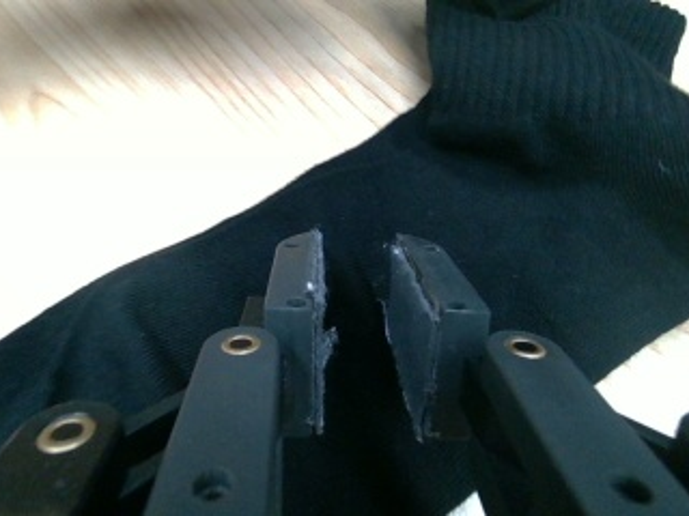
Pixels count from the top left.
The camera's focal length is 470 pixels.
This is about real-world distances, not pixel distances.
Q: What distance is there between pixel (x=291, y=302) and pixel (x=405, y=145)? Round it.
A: 3 in
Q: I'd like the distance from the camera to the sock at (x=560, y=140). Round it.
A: 5 in
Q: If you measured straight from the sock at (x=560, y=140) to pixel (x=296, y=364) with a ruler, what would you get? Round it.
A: 4 in
